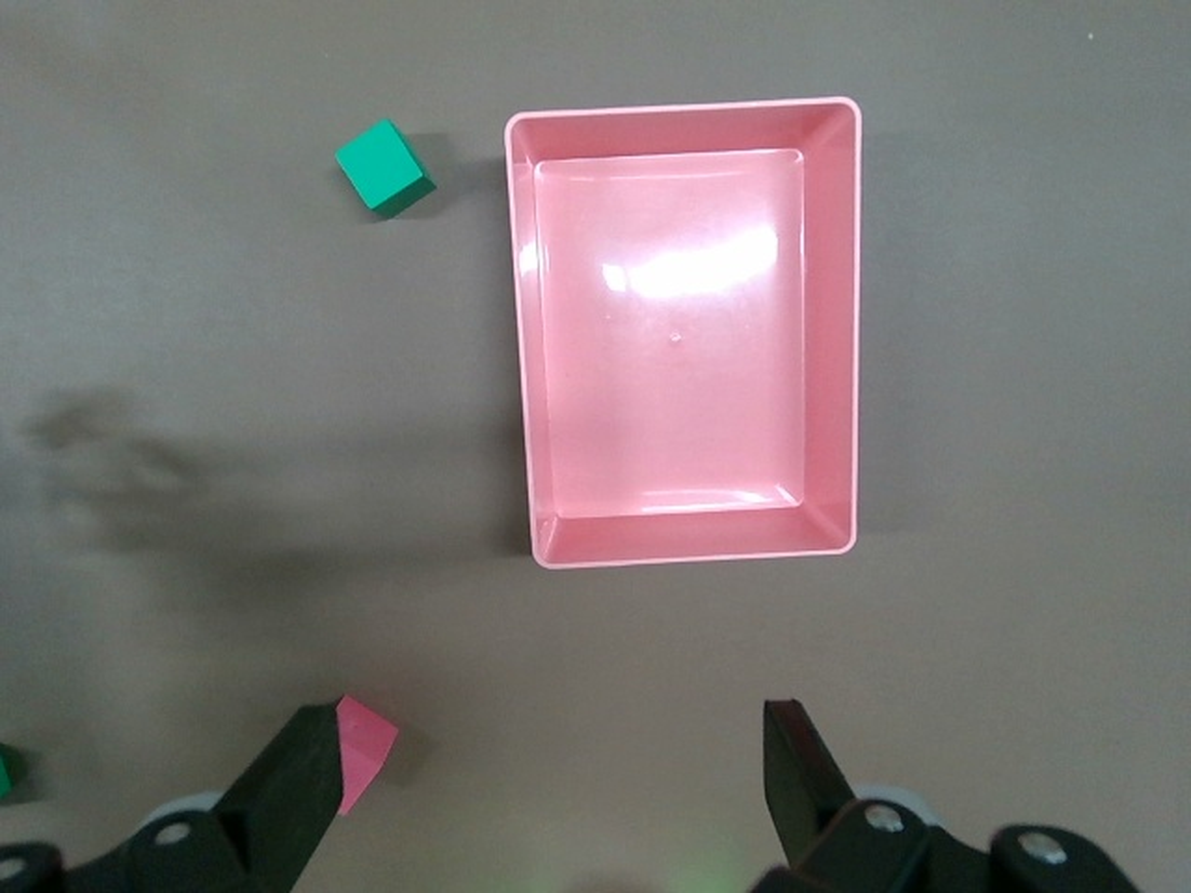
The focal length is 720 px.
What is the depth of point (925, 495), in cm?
63.0
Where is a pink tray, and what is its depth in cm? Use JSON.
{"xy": [689, 233], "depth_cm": 58.9}
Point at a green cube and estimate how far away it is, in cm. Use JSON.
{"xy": [378, 159], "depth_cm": 52.9}
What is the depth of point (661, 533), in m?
0.590
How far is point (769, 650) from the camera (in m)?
0.657
